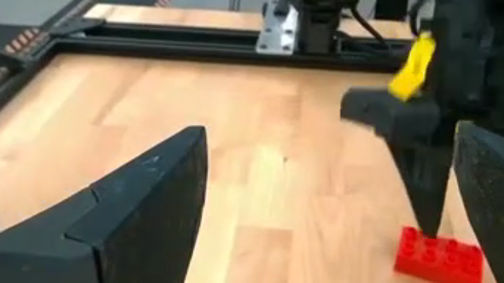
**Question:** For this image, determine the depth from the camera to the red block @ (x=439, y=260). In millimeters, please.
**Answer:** Approx. 362 millimeters.

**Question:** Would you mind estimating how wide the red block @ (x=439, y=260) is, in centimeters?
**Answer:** Approx. 3.4 centimeters.

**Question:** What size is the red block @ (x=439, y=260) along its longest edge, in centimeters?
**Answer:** Approx. 6.1 centimeters.

